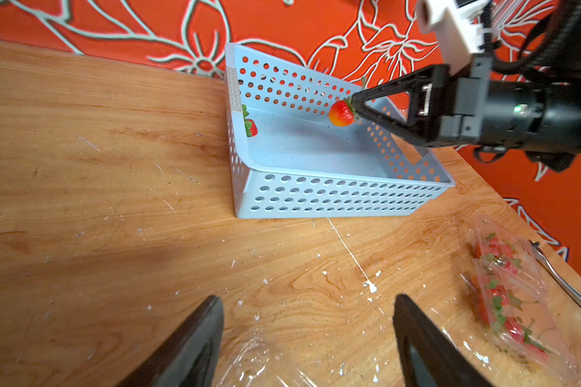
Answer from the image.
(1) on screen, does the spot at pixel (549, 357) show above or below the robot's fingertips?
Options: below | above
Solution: below
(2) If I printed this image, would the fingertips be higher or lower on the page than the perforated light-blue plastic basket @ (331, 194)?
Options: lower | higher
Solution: lower
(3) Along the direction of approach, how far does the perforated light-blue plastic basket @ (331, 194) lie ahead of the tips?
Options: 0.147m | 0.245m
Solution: 0.147m
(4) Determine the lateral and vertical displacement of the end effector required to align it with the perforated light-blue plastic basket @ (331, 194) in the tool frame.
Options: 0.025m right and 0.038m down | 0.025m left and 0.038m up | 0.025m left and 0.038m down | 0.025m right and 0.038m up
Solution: 0.025m right and 0.038m down
